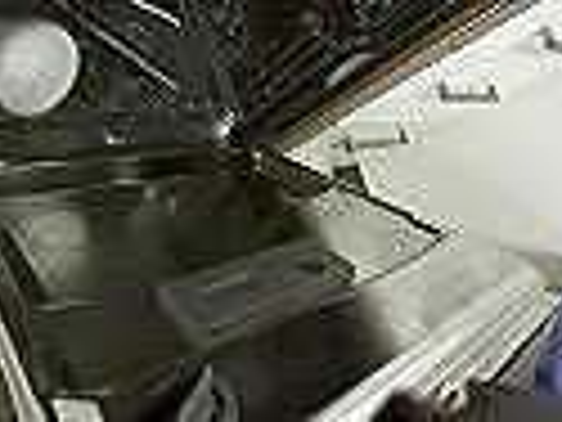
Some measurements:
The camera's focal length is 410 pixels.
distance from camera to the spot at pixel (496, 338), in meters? It's about 0.406 meters away.
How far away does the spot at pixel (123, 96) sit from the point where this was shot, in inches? 31.7 inches.
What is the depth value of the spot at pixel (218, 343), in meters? Maybe 0.318 meters.
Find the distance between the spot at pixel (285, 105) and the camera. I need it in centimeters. Close to 81.7 centimeters.
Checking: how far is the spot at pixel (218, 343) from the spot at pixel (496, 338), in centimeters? It comes to 27.5 centimeters.
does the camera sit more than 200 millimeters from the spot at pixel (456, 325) yes
